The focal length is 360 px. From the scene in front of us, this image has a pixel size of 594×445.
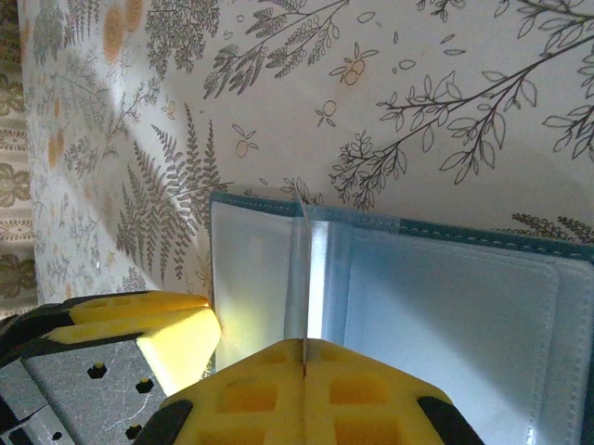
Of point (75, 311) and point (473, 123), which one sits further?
point (75, 311)

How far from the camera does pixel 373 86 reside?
11.5 cm

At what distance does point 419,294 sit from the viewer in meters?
0.105

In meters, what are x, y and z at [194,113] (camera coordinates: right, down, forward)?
(-0.056, -0.058, 0.192)

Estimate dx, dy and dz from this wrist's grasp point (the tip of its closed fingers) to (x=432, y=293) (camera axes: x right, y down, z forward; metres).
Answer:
(0.036, -0.016, 0.009)

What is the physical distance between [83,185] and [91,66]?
0.106 metres

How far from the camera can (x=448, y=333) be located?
0.099 m

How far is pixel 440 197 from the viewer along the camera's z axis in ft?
0.334

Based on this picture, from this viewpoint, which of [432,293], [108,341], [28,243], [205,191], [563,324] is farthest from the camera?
[28,243]

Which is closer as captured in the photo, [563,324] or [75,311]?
[563,324]

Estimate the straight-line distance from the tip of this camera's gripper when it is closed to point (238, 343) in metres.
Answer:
0.082

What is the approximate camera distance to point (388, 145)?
0.112 m

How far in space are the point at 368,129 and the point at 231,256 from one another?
8.5cm

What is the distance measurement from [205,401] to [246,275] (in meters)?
0.097

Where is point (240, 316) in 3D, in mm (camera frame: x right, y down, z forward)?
(-27, 43, 164)

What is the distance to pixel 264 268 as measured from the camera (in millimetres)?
151

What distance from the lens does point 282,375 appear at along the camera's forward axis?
0.238ft

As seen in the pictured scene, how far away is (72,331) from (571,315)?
0.525 feet

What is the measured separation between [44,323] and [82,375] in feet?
0.179

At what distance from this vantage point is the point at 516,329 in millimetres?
88

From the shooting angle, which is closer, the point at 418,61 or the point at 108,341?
the point at 418,61

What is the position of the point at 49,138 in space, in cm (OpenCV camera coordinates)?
(-29.2, -9.8, 41.9)

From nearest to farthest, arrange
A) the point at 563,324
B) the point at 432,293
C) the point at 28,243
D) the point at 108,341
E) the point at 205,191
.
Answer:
the point at 563,324, the point at 432,293, the point at 108,341, the point at 205,191, the point at 28,243

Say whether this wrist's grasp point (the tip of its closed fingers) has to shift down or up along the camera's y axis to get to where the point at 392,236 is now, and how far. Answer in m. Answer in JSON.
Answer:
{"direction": "up", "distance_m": 0.031}

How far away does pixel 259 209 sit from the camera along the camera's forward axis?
0.501 feet

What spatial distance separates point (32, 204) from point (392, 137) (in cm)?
56.8

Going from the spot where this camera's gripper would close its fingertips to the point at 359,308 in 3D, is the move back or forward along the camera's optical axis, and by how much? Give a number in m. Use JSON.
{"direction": "forward", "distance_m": 0.029}
